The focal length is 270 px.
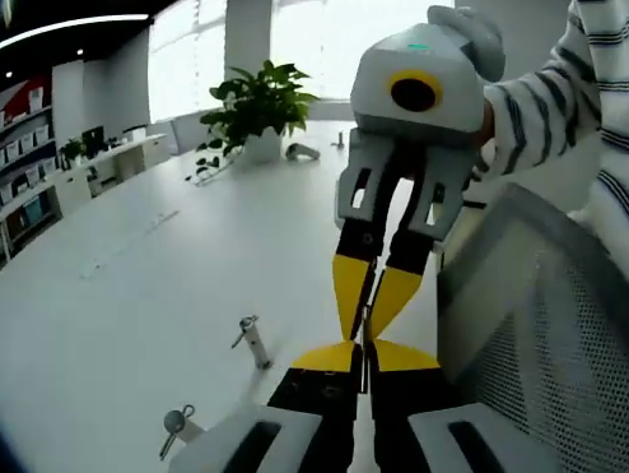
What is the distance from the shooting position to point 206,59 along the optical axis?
266.7 centimetres

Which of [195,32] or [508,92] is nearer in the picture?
[508,92]

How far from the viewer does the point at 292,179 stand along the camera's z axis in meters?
0.735

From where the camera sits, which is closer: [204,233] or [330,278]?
[330,278]

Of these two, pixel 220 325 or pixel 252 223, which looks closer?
pixel 220 325

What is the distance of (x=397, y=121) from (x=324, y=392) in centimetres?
13.4

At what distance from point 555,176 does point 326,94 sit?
228.2cm

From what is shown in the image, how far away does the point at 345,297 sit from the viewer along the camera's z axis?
0.467ft

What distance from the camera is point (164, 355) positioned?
253 mm

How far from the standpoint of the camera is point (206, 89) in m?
2.881

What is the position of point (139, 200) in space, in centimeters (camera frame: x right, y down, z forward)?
(-54.9, -9.9, 69.9)

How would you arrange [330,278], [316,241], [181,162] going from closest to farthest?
[330,278] < [316,241] < [181,162]

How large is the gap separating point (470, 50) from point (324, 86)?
2.573 m

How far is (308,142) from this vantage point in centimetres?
118.9

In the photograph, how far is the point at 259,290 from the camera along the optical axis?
346mm

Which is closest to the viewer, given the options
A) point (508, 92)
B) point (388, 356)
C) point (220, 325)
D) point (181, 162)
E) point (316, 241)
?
point (388, 356)

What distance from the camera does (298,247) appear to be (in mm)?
428

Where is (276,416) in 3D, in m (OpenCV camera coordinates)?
(-0.012, 0.048, 0.060)

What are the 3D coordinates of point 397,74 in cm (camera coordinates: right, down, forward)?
(3.7, -7.6, 10.5)

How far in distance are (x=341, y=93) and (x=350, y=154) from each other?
2480 millimetres

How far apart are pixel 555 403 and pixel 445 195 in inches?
6.98

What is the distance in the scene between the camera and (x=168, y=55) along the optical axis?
2847 mm

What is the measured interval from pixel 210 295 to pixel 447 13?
0.383 m
